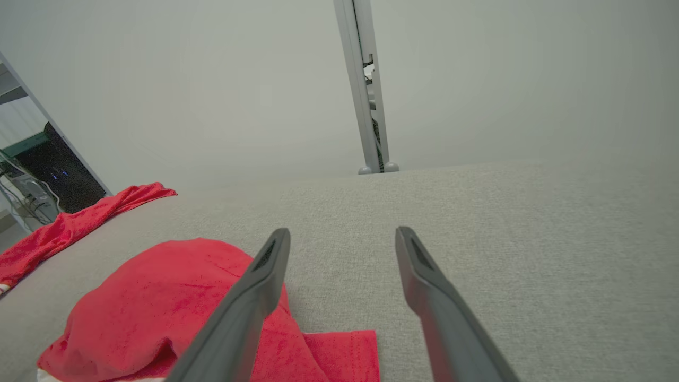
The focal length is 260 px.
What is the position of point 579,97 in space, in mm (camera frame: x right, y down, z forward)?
(487, -186, 508)

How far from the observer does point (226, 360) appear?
0.058 metres

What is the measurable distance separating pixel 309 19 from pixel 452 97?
1.114ft

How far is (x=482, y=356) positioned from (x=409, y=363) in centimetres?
13.9

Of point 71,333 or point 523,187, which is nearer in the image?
point 71,333

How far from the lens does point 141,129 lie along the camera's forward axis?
74.6 centimetres

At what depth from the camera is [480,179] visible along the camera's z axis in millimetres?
344

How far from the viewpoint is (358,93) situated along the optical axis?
23.59 inches

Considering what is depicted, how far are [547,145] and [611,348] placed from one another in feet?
1.832

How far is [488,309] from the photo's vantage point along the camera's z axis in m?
0.190

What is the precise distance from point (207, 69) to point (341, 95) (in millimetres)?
323

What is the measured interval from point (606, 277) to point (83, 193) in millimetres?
2018

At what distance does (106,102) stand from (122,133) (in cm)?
9.2

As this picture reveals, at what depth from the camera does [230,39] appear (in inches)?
22.50

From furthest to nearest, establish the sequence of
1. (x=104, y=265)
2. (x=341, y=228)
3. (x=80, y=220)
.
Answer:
(x=80, y=220) → (x=104, y=265) → (x=341, y=228)

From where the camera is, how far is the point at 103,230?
46.9 cm

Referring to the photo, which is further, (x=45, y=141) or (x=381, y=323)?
(x=45, y=141)

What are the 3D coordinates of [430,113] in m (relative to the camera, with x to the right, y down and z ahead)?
(0.211, -0.173, 0.594)

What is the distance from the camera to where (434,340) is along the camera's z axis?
0.069 meters

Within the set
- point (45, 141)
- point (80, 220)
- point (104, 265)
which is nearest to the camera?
point (104, 265)

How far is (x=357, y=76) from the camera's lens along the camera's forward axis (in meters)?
0.580

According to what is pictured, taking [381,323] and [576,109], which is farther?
[576,109]

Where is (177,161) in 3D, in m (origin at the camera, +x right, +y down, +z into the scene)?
(-0.481, -0.086, 0.795)
